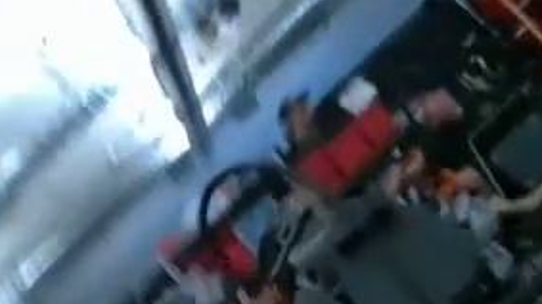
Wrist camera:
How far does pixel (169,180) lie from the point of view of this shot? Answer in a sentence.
The camera is separated from pixel (169,180) by 179 inches.
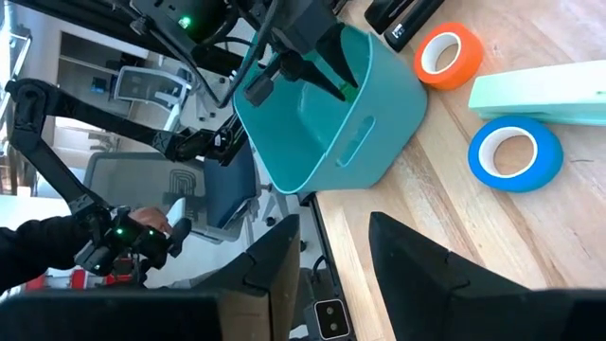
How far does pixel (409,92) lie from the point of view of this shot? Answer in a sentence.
The camera is separated from pixel (409,92) by 12 inches.
